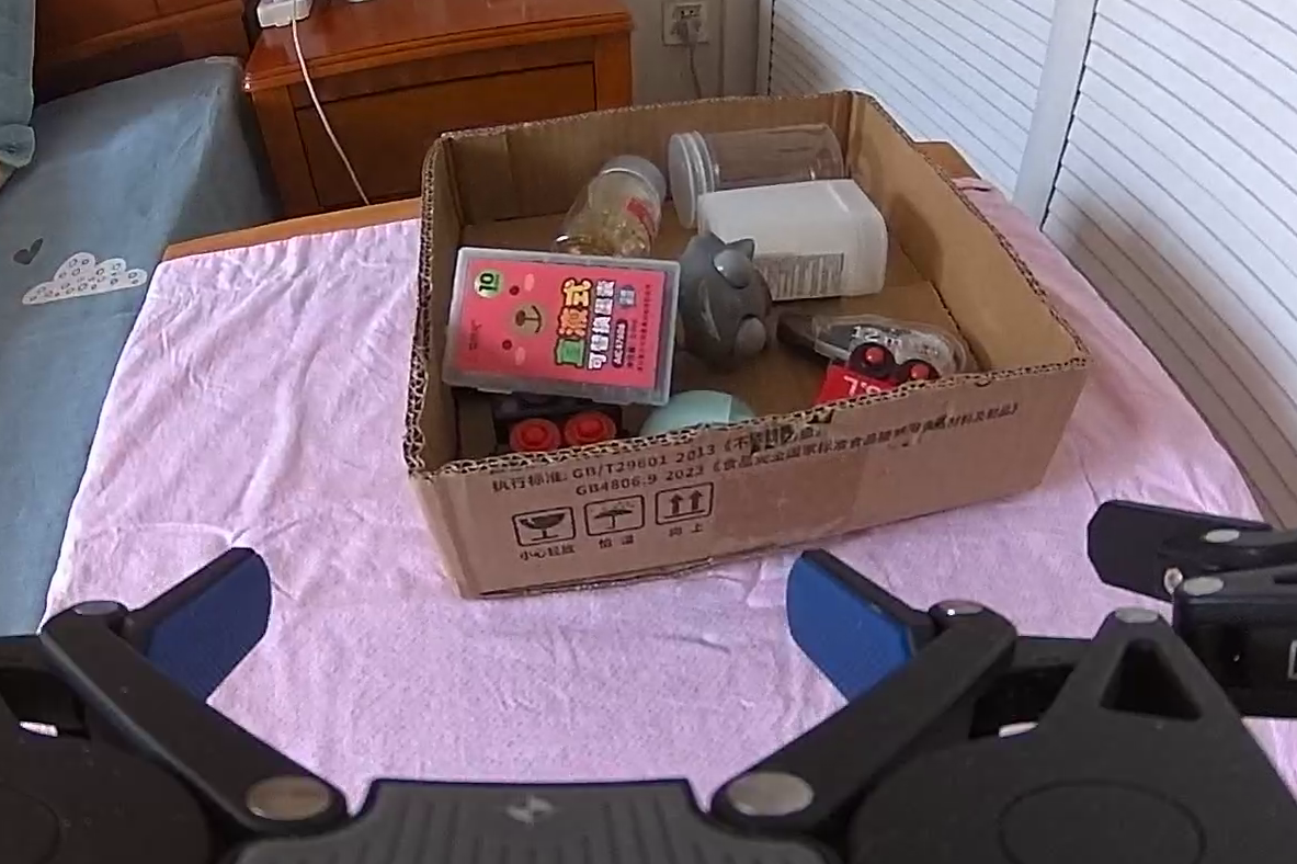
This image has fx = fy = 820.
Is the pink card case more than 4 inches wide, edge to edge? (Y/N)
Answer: N.
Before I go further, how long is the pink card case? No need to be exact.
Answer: Approx. 3 inches.
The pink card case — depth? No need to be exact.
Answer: Approx. 12 inches.
